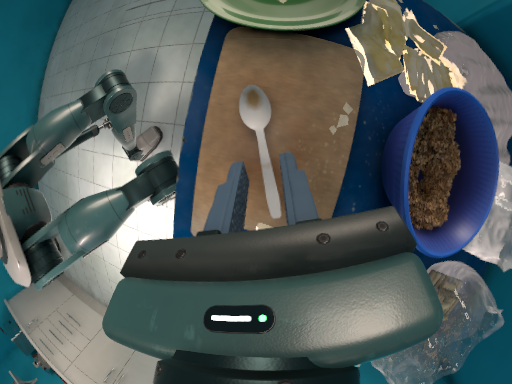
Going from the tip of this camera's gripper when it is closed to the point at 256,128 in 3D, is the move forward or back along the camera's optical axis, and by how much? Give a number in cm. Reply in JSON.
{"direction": "forward", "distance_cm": 2.2}

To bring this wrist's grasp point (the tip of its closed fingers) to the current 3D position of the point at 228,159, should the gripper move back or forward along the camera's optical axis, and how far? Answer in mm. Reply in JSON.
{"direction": "forward", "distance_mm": 37}

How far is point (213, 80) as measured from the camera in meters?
0.178

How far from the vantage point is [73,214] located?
0.915 ft

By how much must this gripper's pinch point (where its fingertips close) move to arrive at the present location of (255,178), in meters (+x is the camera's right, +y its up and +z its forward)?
(-0.007, -0.006, 0.038)

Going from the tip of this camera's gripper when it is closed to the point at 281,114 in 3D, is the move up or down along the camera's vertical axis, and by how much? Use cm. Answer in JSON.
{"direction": "up", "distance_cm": 5.4}

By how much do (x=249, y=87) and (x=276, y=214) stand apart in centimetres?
12.5

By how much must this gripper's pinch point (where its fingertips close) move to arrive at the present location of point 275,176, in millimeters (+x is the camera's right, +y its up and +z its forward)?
(13, -4, 35)

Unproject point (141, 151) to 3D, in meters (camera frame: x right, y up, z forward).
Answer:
(-0.509, 0.180, 0.756)

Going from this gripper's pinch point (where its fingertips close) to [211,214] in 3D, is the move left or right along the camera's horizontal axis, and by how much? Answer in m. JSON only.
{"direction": "left", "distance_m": 0.030}

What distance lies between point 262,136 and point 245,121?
0.021 meters

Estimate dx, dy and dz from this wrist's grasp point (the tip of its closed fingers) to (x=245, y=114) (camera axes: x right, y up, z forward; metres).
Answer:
(-0.016, 0.054, 0.021)

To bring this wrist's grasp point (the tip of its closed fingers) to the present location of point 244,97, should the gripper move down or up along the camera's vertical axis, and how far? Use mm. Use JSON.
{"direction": "up", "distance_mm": 69}

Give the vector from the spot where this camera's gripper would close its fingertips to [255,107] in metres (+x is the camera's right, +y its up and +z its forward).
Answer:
(-0.007, 0.061, 0.021)

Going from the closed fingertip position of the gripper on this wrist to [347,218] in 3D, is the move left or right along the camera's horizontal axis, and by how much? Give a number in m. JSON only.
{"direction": "right", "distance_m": 0.025}

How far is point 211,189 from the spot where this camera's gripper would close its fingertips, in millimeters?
72

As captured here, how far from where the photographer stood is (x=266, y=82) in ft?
0.544

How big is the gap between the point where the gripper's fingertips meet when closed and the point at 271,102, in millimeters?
68

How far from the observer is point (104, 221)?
1.035 feet
